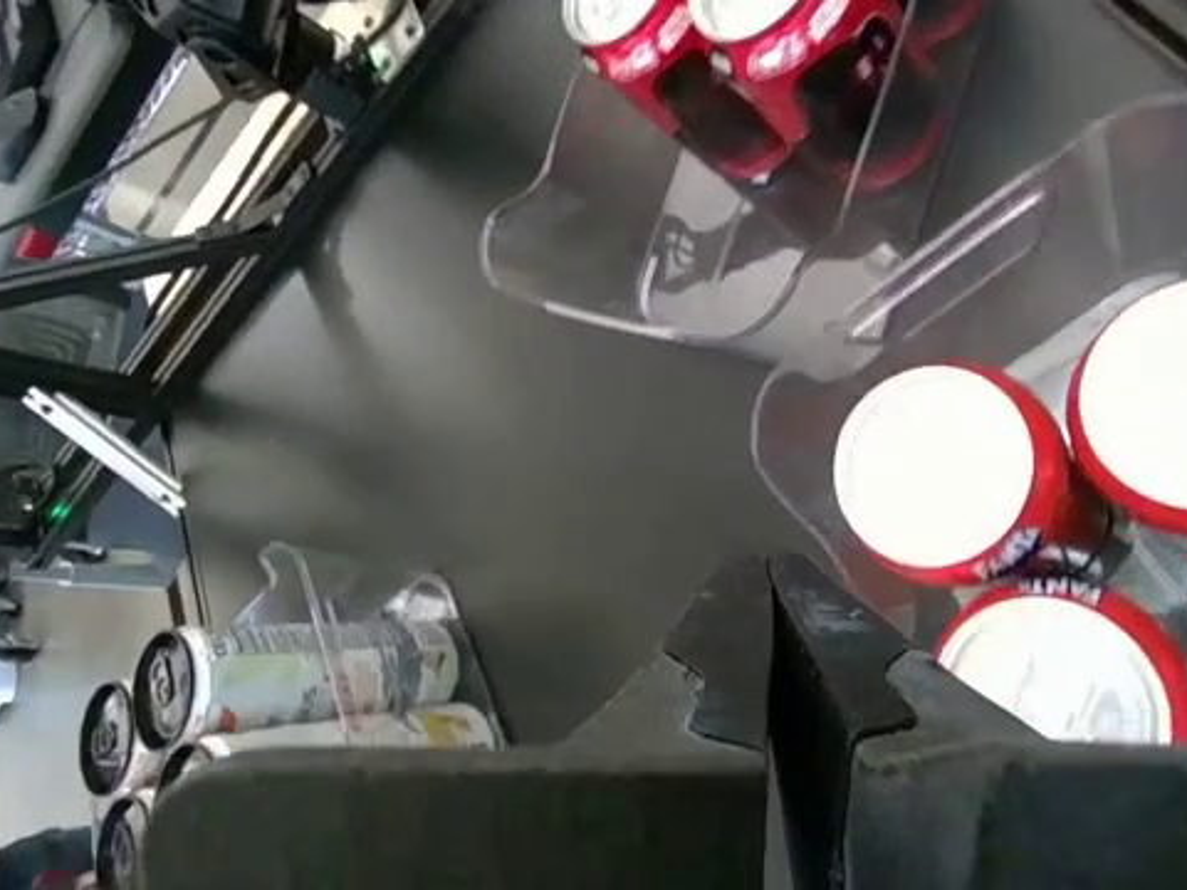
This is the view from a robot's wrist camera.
Depth comparison between the red can at column 965, row 495 and the silver can at column 117, row 765: which is farther? silver can
With the gripper opened to 9.5 cm, will the red can at column 965, row 495 fit between the fingers? Yep.
